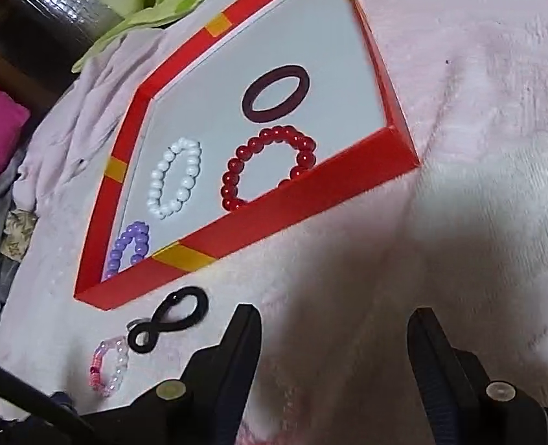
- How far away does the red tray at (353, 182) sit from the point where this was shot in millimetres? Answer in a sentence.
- The depth is 177 mm.
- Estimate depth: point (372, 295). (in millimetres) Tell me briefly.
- Close to 155 mm.
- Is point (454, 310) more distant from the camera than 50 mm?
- Yes
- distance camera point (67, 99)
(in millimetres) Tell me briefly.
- Approximately 672 mm.
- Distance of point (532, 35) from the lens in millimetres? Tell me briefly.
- Estimated at 155 mm.
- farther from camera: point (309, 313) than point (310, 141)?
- No
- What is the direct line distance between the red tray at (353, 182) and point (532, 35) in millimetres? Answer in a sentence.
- I'd say 124 mm.
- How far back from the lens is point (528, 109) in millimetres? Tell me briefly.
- Roughly 143 mm from the viewpoint.
